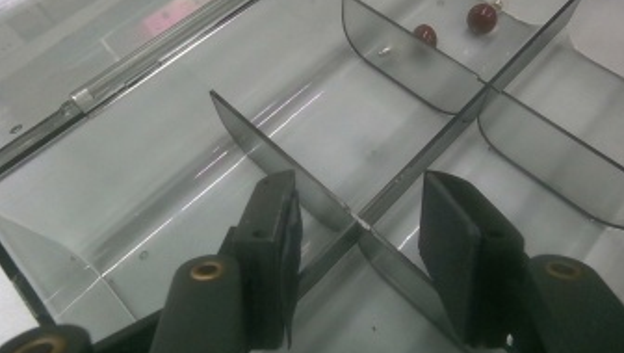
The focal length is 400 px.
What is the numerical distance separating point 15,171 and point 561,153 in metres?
0.15

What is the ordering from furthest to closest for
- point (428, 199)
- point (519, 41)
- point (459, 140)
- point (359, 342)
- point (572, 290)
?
point (519, 41) → point (459, 140) → point (359, 342) → point (428, 199) → point (572, 290)

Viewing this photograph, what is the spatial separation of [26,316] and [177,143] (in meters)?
0.07

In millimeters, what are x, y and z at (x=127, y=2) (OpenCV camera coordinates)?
(-82, -77, 179)

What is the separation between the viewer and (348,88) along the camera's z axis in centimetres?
15.0

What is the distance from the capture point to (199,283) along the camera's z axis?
0.06 meters

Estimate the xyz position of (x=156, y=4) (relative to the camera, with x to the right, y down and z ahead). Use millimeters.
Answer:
(-68, -75, 178)

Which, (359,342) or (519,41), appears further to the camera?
(519,41)

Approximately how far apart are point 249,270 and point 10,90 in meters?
0.15

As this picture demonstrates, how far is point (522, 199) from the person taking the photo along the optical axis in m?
0.13

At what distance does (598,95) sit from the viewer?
0.14m

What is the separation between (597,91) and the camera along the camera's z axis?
5.76 inches

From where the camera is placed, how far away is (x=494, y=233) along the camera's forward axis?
2.46 inches

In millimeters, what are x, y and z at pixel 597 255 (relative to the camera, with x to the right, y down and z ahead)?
(86, 24, 119)

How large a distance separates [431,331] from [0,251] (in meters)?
0.10

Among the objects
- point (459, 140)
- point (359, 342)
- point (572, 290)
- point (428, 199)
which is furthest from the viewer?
point (459, 140)

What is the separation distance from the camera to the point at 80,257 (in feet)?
0.41

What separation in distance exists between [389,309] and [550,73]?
109 millimetres

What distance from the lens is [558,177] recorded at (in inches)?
5.10

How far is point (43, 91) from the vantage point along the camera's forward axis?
0.16 m

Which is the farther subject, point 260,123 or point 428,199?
point 260,123

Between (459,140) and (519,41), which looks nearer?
(459,140)

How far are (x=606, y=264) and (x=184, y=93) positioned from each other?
151 mm
